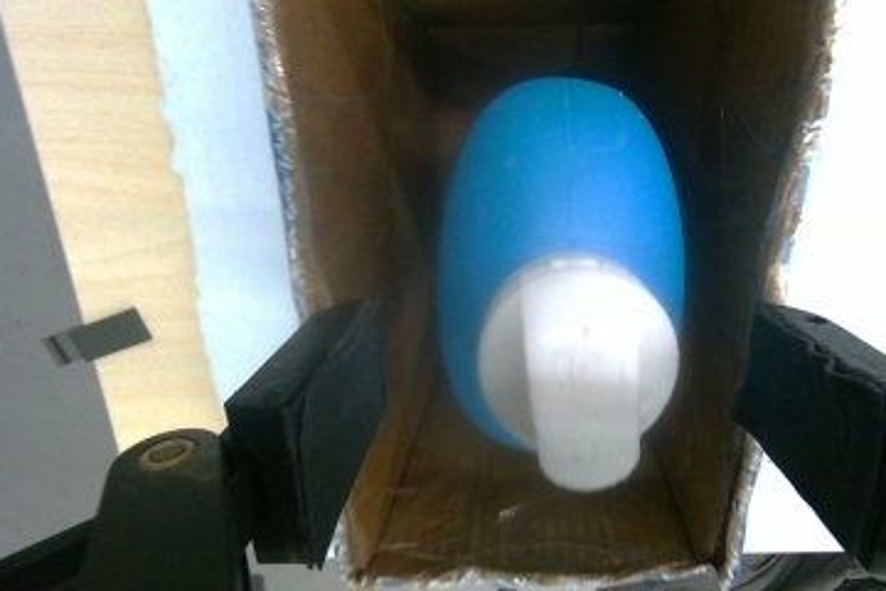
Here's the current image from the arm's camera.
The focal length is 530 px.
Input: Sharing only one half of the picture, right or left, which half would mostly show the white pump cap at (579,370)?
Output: right
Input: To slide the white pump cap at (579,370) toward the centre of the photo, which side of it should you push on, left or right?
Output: right
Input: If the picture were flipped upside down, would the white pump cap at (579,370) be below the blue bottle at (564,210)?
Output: no
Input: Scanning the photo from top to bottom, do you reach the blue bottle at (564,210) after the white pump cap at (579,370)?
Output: no
